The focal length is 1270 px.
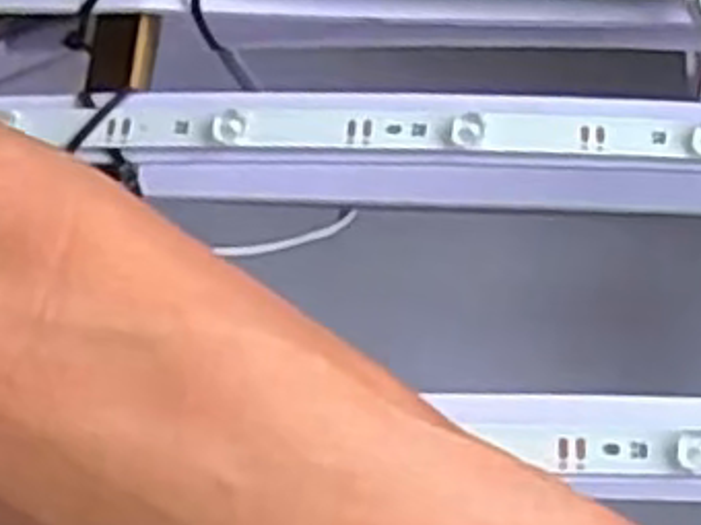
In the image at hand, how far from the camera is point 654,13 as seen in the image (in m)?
0.425

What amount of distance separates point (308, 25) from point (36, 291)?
0.660 feet

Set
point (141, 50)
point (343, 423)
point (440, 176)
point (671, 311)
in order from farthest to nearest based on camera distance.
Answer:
point (671, 311) → point (141, 50) → point (440, 176) → point (343, 423)

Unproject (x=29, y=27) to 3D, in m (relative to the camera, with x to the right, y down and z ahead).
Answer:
(-0.112, -0.082, 0.448)

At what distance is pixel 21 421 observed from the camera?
0.273 meters

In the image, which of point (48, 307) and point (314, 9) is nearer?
point (48, 307)

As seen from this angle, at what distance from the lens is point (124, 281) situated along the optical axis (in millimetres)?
279

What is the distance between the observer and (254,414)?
0.965 ft

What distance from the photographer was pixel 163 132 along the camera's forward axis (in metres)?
0.412

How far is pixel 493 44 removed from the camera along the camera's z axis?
0.445m

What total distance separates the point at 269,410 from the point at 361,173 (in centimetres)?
13.6

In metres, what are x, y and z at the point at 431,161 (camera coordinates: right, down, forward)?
(0.026, -0.032, 0.404)

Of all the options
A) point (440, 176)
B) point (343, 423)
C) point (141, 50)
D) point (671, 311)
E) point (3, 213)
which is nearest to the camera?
point (3, 213)

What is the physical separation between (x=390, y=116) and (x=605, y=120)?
6.9 centimetres

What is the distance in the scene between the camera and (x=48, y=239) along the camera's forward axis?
0.273 m

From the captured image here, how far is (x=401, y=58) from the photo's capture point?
45.7 cm

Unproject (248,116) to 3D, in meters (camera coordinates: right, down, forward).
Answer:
(-0.033, -0.047, 0.411)

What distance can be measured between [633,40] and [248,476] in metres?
0.226

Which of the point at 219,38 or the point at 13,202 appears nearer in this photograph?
the point at 13,202

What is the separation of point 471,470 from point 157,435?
89mm

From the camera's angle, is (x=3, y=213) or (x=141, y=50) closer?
(x=3, y=213)

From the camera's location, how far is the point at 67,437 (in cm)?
27.7

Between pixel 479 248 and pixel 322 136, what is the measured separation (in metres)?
0.214
